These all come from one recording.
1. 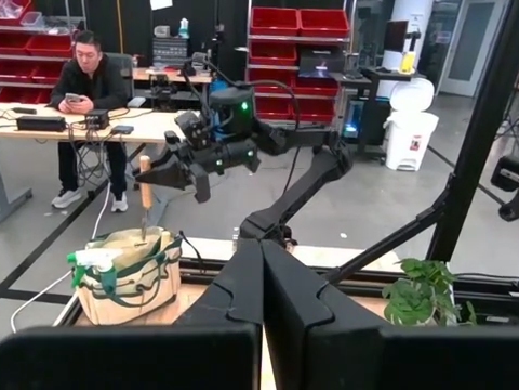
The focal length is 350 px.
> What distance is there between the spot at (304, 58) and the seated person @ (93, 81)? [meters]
From the spot at (304, 58) to the seated person @ (93, 81) it is 2.60 m.
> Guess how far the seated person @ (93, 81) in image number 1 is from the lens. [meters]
From where the picture was taken, the seated person @ (93, 81) in image number 1 is about 2.56 m away.
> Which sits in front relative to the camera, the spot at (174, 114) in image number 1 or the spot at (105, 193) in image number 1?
Of the two, the spot at (174, 114) in image number 1 and the spot at (105, 193) in image number 1, the one nearest the camera is the spot at (174, 114) in image number 1.
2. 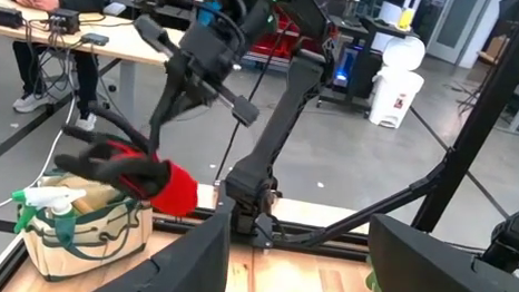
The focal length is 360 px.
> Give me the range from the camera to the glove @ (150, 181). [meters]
From where the picture was taken, the glove @ (150, 181) is about 0.45 m away.
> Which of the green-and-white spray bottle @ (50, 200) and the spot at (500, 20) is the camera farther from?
Between the green-and-white spray bottle @ (50, 200) and the spot at (500, 20), the one lying at greater depth is the spot at (500, 20).
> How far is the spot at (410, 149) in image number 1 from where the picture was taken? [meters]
The spot at (410, 149) in image number 1 lies at roughly 3.79 m from the camera.
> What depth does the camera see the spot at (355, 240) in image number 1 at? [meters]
From the look of it, the spot at (355, 240) in image number 1 is 2.65 m from the camera.
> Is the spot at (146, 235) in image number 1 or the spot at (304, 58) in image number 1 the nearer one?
In the comparison between the spot at (146, 235) in image number 1 and the spot at (304, 58) in image number 1, the closer to the camera is the spot at (146, 235) in image number 1.
